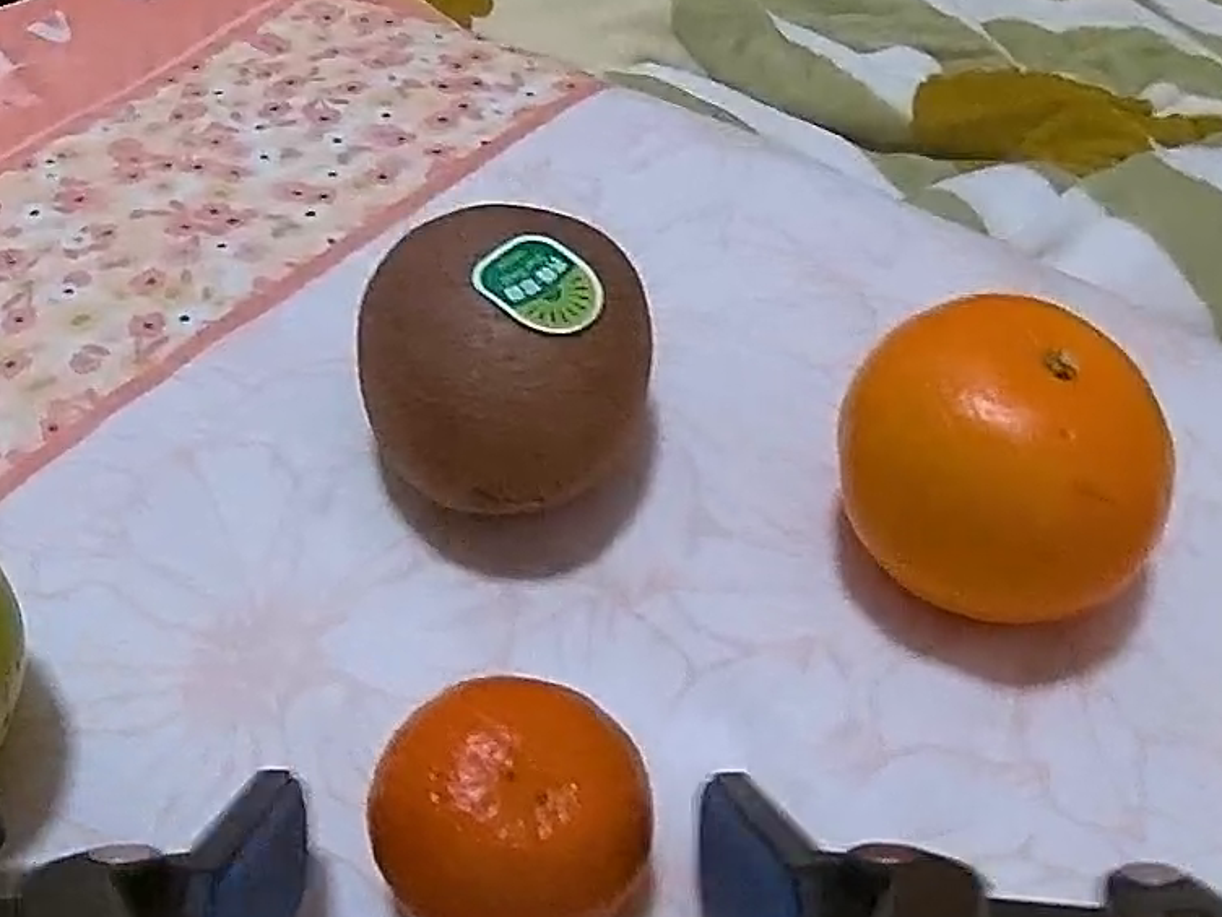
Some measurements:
If the items were listed from top to bottom as they appear in the image, would the small mandarin at (511,813) come after the kiwi at (507,358)?
Answer:
yes
If you convert top-origin pixel y to y-up coordinates using y' = height - y, which has the larger y', the small mandarin at (511,813) or the kiwi at (507,358)?
Answer:
the kiwi
